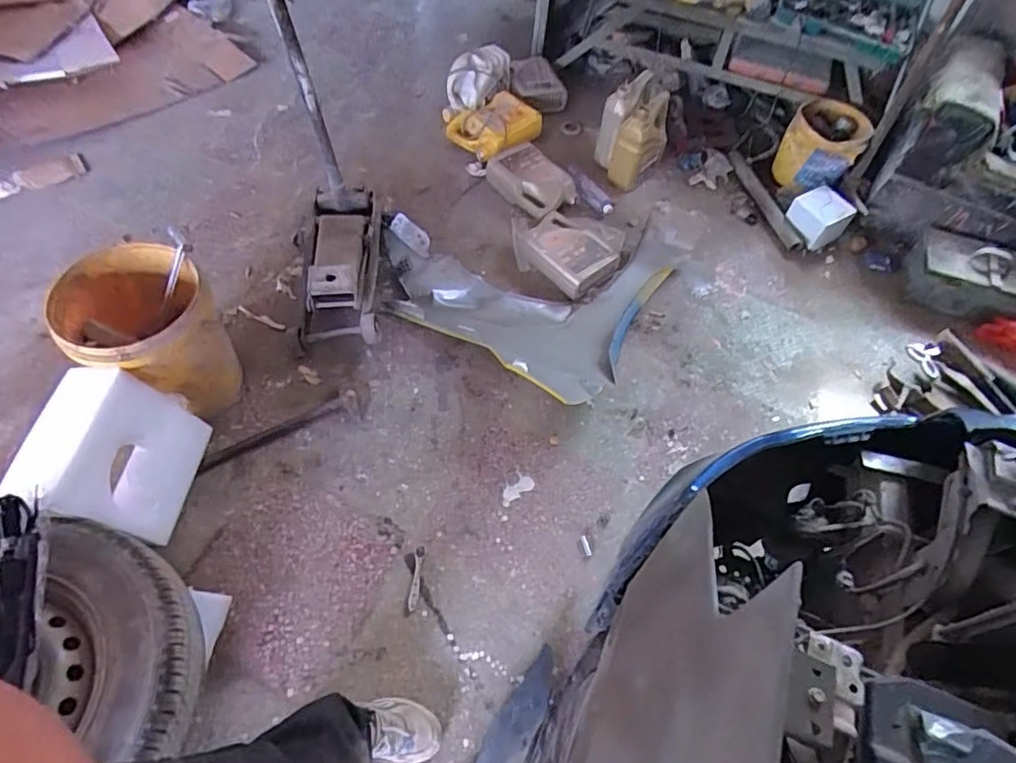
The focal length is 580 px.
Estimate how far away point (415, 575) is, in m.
1.318
